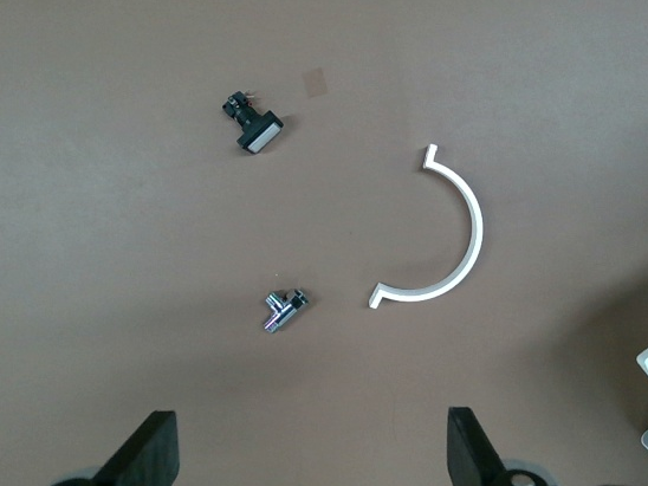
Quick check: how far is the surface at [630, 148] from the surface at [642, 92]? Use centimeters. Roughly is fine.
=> 6 cm
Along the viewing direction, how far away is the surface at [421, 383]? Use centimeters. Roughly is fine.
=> 54 cm
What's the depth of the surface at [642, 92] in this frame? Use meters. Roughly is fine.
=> 0.48 m
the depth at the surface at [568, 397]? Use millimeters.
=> 526 mm
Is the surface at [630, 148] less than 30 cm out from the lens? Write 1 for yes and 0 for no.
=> 0
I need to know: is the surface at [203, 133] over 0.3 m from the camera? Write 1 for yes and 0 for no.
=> 1
